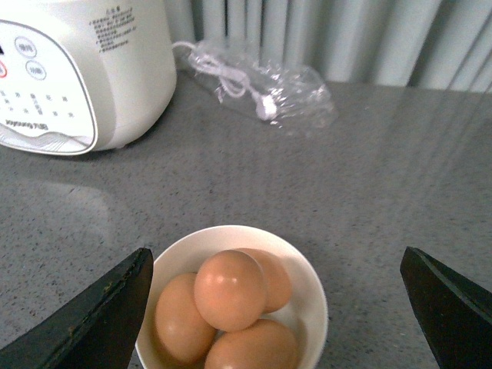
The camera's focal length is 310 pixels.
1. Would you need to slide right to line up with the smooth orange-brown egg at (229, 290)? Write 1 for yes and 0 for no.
0
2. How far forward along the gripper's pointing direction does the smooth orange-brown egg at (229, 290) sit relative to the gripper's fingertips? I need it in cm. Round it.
4 cm along the approach axis.
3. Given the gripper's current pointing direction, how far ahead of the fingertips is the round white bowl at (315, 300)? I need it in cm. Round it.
Approximately 6 cm.
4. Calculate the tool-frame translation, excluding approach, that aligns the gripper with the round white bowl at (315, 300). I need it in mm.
The gripper should go 36 mm right and 89 mm down.
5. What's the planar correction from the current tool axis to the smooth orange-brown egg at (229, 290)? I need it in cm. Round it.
You'd move 2 cm left and 6 cm down.
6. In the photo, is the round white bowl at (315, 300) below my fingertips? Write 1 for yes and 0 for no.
1.
